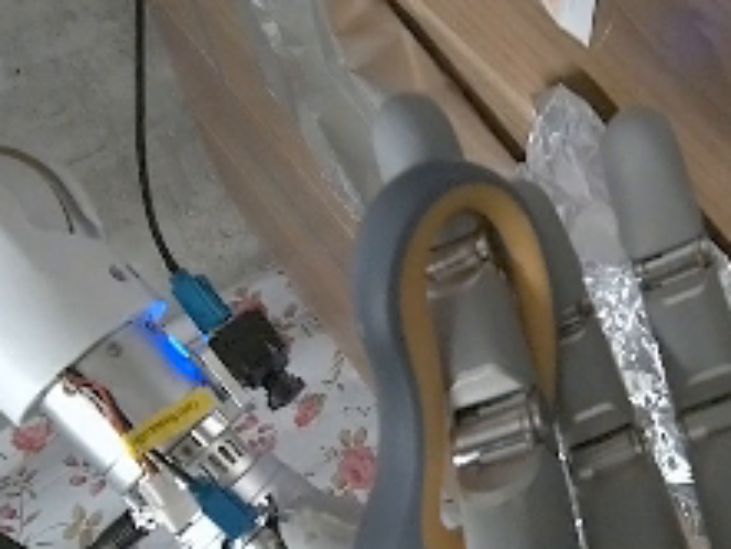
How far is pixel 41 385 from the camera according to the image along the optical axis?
0.308 m

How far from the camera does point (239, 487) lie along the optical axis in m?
0.307

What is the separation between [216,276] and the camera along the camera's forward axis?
4.197ft

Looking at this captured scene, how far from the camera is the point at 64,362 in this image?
308 mm

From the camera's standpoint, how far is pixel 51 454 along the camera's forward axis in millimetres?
1075

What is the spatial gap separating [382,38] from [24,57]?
746 mm

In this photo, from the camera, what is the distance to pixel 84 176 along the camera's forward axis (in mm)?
1100

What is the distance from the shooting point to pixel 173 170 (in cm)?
116.0

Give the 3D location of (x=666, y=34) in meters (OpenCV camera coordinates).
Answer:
(0.091, -0.066, 0.219)

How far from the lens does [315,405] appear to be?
1.021 m

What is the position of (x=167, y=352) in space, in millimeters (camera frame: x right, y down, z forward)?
(-76, 32, 324)

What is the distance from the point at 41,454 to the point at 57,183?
0.812 m

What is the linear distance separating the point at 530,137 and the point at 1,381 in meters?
0.221

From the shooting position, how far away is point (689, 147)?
22.8 cm

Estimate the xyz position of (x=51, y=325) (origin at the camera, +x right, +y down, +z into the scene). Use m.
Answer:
(-0.112, 0.021, 0.309)
